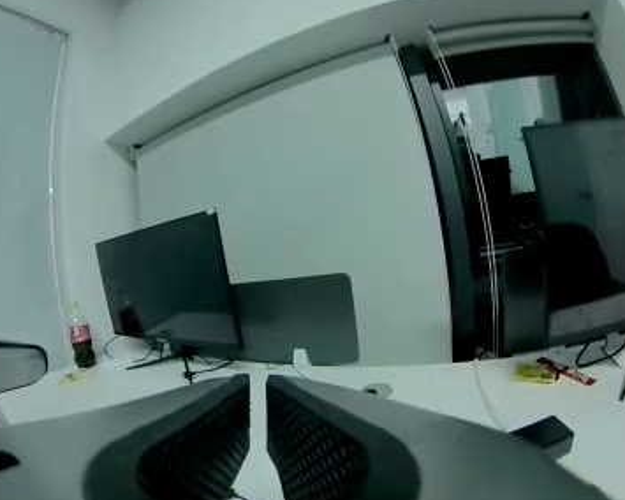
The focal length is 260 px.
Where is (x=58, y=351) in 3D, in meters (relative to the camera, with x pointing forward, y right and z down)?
(0.746, -1.010, 0.425)

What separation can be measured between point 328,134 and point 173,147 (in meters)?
0.733

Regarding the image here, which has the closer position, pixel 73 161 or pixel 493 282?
pixel 493 282

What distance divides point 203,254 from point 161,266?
17.9 cm

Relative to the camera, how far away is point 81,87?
920 millimetres

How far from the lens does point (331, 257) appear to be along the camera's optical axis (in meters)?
0.893

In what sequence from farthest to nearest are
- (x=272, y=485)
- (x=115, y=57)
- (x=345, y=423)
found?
(x=115, y=57)
(x=272, y=485)
(x=345, y=423)

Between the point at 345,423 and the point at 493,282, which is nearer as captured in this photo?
the point at 345,423

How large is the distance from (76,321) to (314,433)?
112.0cm

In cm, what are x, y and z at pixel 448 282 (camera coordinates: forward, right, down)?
(79.7, 41.5, 9.7)

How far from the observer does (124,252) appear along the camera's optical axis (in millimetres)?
753

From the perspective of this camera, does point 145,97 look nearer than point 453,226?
No

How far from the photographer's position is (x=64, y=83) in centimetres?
82.5

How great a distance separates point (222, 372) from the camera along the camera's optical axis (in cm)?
71.5

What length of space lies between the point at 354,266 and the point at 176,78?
1018 millimetres

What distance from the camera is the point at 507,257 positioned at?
546mm

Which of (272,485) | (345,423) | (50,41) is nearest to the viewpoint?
(345,423)

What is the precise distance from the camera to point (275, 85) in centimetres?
92.8

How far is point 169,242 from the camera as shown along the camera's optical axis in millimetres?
670

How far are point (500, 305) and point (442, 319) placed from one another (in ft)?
0.660

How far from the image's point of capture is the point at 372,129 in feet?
2.752

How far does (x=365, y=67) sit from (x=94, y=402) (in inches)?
52.31

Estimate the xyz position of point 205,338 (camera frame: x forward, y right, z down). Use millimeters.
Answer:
(676, -291, 249)
